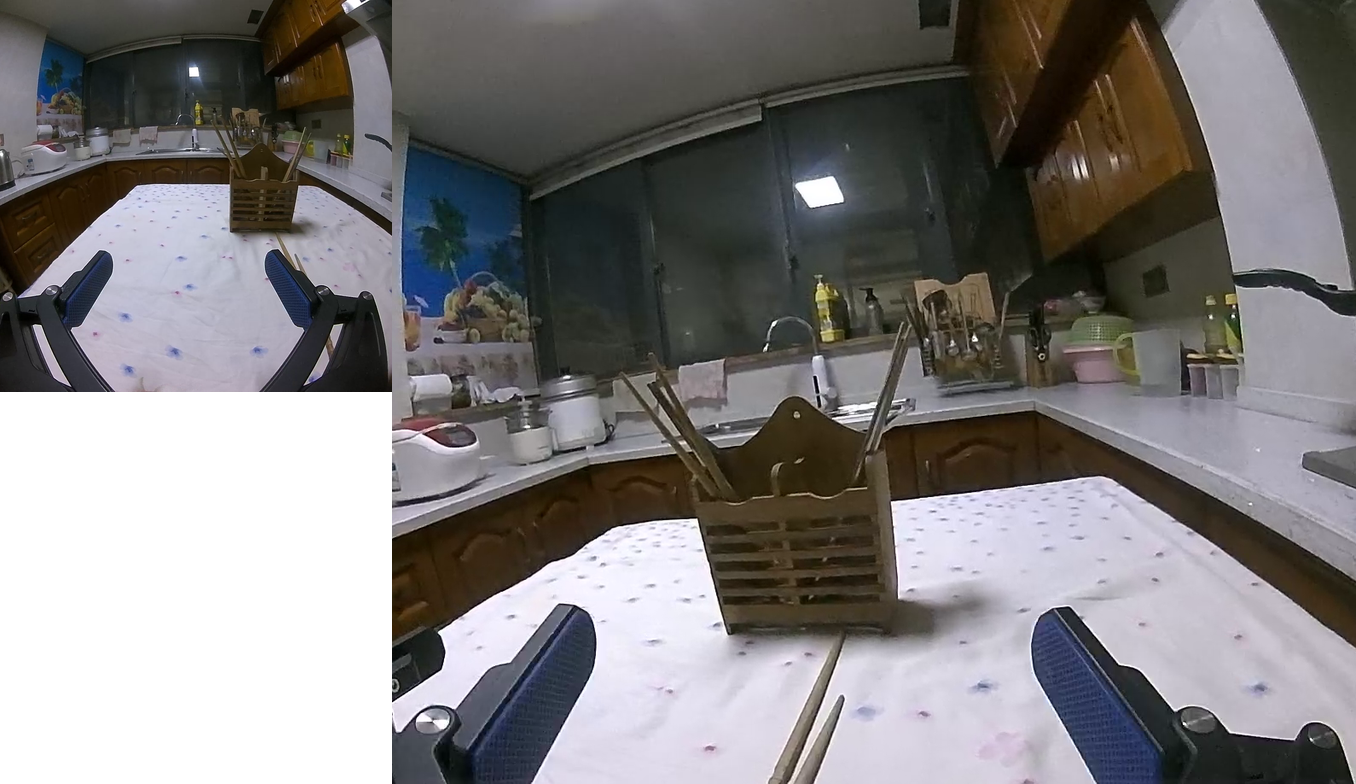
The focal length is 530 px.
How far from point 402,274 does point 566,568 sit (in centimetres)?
179.8

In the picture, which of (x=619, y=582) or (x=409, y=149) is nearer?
(x=619, y=582)

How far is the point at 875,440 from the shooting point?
398 mm

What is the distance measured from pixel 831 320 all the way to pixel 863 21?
1.251m

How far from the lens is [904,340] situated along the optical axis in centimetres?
41.2

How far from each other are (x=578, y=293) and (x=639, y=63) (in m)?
1.189

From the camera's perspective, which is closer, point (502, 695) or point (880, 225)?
point (502, 695)

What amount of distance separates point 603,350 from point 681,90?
1.290 metres

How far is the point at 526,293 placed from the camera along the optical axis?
7.225 ft

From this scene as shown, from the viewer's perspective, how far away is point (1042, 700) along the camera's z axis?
0.851ft

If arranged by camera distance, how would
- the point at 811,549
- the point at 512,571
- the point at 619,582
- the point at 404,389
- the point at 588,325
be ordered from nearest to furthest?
the point at 811,549, the point at 619,582, the point at 512,571, the point at 404,389, the point at 588,325

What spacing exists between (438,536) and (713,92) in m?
2.091

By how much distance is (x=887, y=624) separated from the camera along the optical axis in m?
0.379

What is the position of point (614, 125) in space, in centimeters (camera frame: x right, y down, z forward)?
(-118.1, -132.8, 206.6)

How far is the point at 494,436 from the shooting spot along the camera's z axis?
164.9 cm

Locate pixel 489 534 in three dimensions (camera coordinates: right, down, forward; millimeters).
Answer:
(-987, 344, 1050)

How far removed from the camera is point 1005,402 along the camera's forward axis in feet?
4.742

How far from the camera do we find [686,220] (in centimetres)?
225.2

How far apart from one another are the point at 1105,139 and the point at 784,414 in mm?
1221

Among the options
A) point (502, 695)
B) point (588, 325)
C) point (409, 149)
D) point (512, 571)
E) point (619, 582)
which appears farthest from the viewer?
point (588, 325)

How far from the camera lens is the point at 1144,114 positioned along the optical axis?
0.928m

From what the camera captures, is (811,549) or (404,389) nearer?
(811,549)

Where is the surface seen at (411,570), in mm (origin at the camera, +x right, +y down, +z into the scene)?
(-1010, 363, 770)
